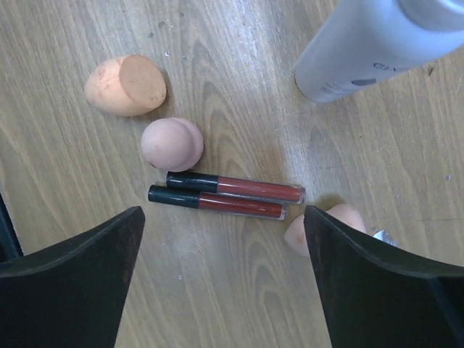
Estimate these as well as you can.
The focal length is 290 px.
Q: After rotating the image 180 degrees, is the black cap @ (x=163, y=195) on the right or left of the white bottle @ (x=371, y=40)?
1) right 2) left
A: 1) right
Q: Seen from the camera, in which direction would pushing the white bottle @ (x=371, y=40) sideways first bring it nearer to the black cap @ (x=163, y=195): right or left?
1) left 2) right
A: 1) left
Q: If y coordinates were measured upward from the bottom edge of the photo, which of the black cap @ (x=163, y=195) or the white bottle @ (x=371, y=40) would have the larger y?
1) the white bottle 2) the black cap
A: 1) the white bottle
